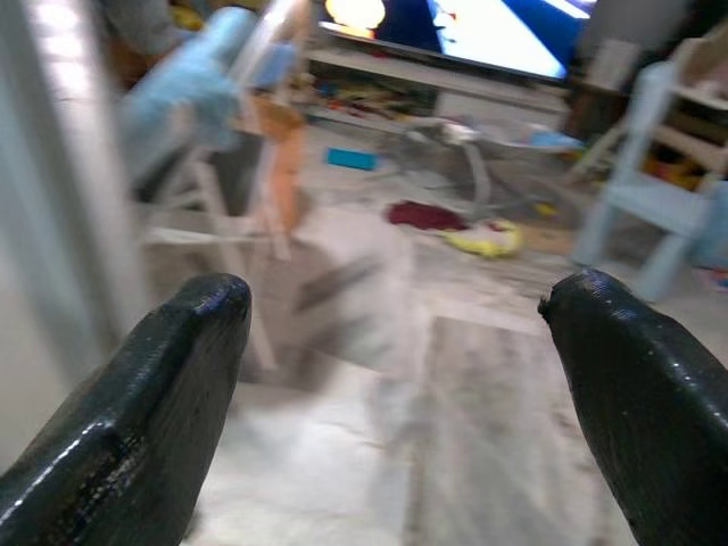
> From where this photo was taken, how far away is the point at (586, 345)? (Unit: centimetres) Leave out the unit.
8.6
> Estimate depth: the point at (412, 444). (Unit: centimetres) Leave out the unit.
96.6
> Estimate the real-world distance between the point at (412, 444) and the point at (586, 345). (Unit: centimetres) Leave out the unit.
95.2
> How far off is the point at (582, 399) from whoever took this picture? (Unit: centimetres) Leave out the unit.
8.8
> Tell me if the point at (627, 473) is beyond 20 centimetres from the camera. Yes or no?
no
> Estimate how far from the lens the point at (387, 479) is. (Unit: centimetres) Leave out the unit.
90.2
